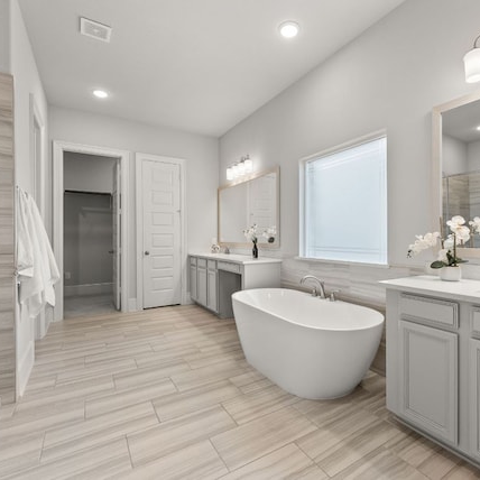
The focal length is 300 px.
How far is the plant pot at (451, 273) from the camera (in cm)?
181.0
